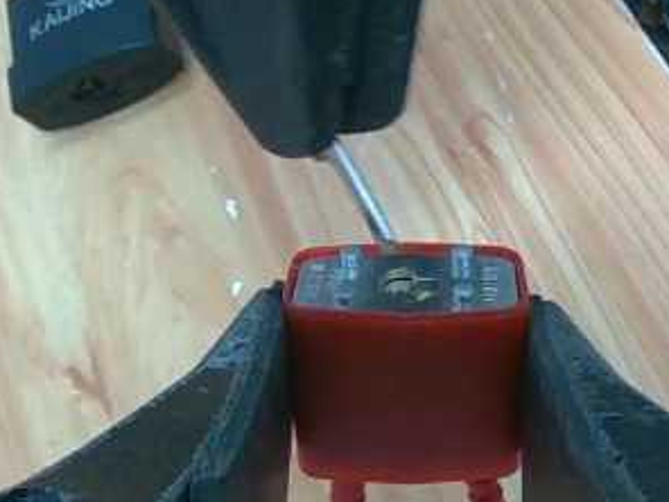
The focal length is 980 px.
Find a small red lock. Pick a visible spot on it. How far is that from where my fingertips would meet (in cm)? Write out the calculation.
Where the fingertips would meet: pixel (415, 318), depth: about 14.9 cm
Small red lock: pixel (410, 313), depth: about 12.9 cm
Forward = object depth - fingertip depth = 12.9 - 14.9 = -2.0 cm
Right of the fingertips: about 0.0 cm
Down from the fingertips: about -0.3 cm
Distance = sqrt(forward^2 + right^2 + down^2) = sqrt((-2.0)^2 + 0.0^2 + (-0.3)^2) = 2.0 cm
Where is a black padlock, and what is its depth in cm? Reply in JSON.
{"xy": [98, 46], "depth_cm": 31.2}
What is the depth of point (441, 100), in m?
0.303
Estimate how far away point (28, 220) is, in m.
0.334
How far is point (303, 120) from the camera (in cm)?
11.1
